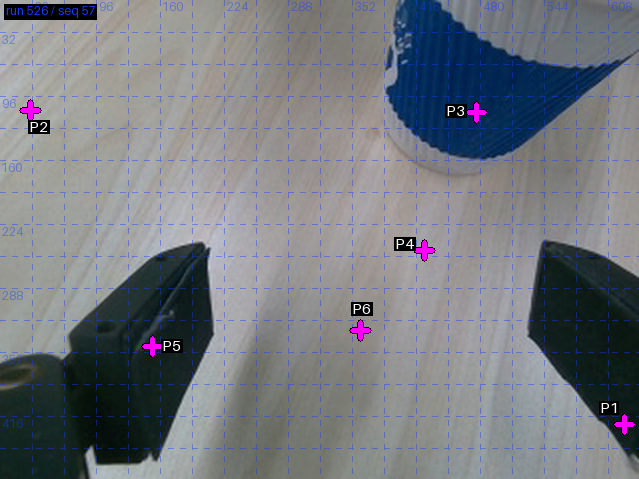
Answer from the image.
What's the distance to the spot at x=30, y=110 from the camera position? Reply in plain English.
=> The spot at x=30, y=110 has a depth from the camera of 6.3 in.
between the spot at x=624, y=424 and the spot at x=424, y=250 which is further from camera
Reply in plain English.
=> Given the spot at x=624, y=424 and the spot at x=424, y=250, the farther one from the lens is the spot at x=424, y=250.
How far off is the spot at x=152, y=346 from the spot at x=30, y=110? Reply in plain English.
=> As the crow flies, the spot at x=30, y=110 to the spot at x=152, y=346 is 5.4 in.
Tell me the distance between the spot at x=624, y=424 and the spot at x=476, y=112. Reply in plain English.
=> The real-world distance between the spot at x=624, y=424 and the spot at x=476, y=112 is approximately 3.6 in.
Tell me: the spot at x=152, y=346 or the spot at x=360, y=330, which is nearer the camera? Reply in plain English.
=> Of the two, the spot at x=152, y=346 and the spot at x=360, y=330, the one nearest the camera is the spot at x=152, y=346.
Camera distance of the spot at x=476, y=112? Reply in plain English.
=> The depth at the spot at x=476, y=112 is 5.1 in.
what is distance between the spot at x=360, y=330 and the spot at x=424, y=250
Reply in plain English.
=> The segment joining the spot at x=360, y=330 and the spot at x=424, y=250 has a length of 1.5 in.
